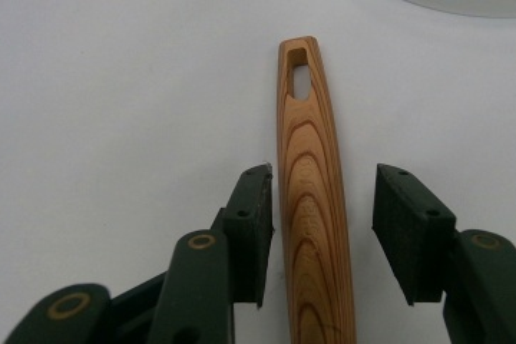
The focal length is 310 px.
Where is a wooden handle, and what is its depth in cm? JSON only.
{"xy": [313, 211], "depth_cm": 9.1}
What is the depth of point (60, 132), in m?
0.133
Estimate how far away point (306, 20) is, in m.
0.135
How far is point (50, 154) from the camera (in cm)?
13.2
